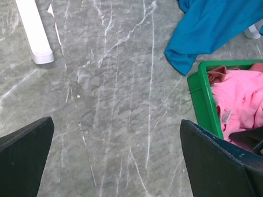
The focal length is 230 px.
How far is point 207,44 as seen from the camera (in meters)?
0.487

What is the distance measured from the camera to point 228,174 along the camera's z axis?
0.267ft

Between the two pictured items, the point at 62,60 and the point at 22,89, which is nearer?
the point at 22,89

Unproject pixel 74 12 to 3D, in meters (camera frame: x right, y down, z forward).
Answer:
(-0.106, -0.159, 0.412)

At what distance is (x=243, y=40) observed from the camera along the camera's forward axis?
632 mm

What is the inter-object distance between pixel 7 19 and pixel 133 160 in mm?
315

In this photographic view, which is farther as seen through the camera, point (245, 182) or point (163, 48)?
point (163, 48)

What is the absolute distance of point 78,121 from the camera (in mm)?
370

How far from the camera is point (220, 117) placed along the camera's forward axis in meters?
0.443

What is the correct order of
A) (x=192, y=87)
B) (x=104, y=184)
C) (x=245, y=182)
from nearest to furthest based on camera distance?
(x=245, y=182) < (x=104, y=184) < (x=192, y=87)

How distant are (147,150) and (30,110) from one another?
0.211 m

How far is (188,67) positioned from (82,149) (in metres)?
0.275

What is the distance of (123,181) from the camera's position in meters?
0.382

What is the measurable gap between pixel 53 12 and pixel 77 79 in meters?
0.128

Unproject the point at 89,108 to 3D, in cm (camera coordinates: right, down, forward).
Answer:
(-7.1, 1.8, 38.4)

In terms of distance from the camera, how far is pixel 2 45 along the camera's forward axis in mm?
342

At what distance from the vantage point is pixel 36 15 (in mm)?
357
